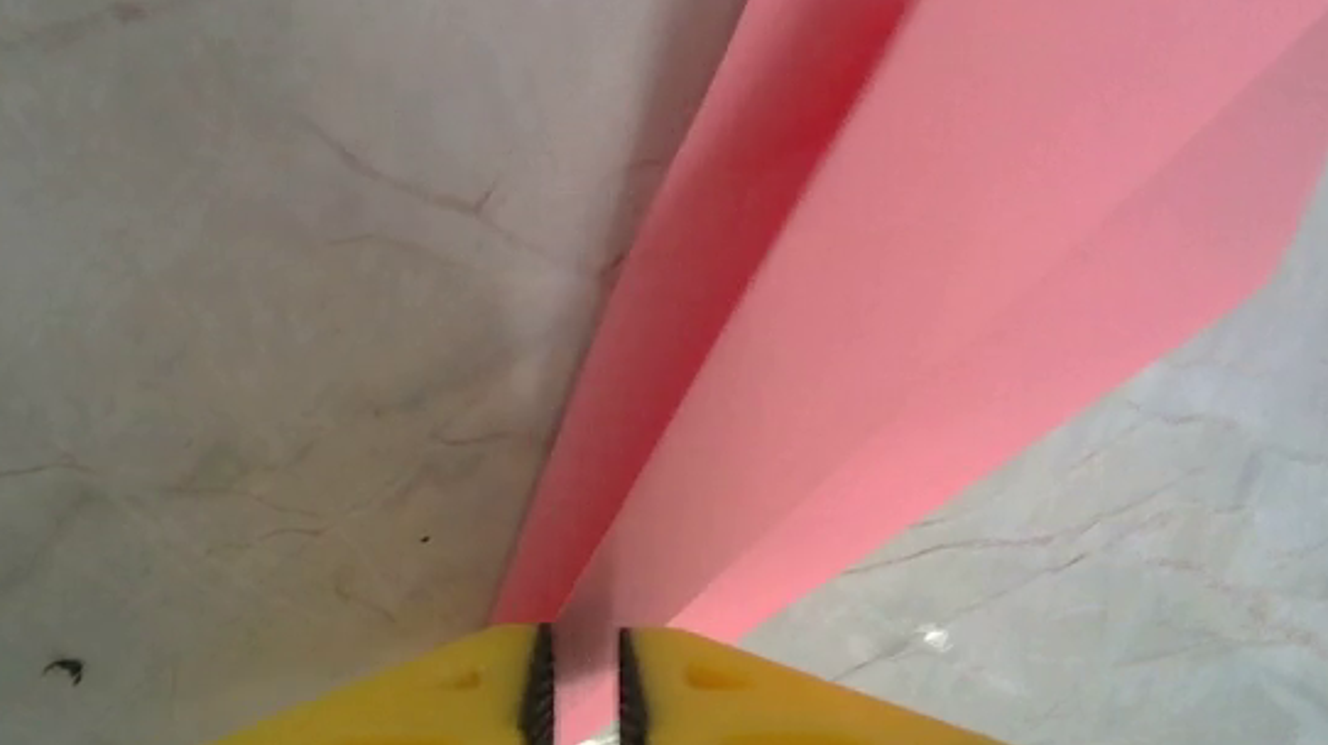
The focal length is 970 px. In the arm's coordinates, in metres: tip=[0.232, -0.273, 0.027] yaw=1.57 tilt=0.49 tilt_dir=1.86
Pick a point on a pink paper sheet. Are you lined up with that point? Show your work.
Pink paper sheet: at (1062, 167)
Going straight down, the gripper lands at: (548, 629)
Gap right in the picture: about 0.063 m
Gap up in the picture: about 0.043 m
Picture right, in the arm's axes = (cos(yaw), sin(yaw)) = (cos(1.57), sin(1.57)) = (0.001, 1.000)
Picture up, in the arm's axes = (-sin(yaw), cos(yaw)) = (-1.000, 0.001)
Move = gap right * picture right + gap up * picture up = 0.063 * (0.001, 1.000) + 0.043 * (-1.000, 0.001) = (-0.043, 0.063) m
New position = tip + move = (0.232, -0.273) + (-0.043, 0.063) = (0.189, -0.210) m
Length of the move = sqrt((-0.043)^2 + 0.063^2) = 0.076 m
Lined up (within 0.02 m)? 0.076 >= 0.02, so no
